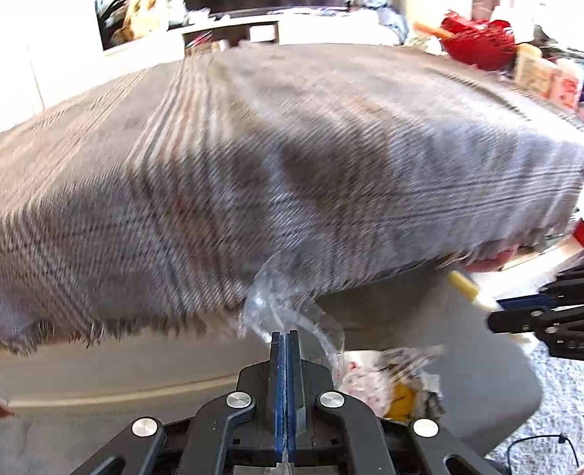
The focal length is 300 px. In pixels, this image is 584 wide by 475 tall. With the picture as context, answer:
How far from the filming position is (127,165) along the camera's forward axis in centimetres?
17.2

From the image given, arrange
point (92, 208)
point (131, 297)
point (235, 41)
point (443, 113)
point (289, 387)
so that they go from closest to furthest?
point (289, 387) → point (92, 208) → point (131, 297) → point (443, 113) → point (235, 41)

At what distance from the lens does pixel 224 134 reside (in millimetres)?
194

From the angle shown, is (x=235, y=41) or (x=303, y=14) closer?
(x=303, y=14)

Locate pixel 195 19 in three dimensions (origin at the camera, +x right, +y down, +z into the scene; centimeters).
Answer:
(-49.5, -117.0, 122.1)

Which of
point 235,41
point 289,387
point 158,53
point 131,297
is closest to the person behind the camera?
point 289,387

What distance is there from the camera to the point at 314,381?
8.9cm

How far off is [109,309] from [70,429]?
15.34 inches

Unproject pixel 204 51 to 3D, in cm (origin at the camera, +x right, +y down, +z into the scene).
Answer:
(-46.5, -102.5, 135.8)

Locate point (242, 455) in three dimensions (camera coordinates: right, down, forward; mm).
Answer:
(-12, 54, 60)

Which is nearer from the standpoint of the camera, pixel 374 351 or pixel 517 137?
pixel 517 137

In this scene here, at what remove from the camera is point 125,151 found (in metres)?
0.19

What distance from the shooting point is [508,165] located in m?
0.23

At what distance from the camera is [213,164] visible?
0.17 metres

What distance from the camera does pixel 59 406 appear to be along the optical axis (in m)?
0.35

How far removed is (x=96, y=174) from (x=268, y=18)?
154.9 centimetres

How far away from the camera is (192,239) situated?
7.44 inches

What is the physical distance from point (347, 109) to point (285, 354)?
19.4cm

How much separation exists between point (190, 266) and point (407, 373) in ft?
1.02

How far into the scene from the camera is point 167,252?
189 millimetres

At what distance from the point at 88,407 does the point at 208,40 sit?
1712mm

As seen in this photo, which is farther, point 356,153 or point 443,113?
point 443,113

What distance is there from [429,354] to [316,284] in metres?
0.22
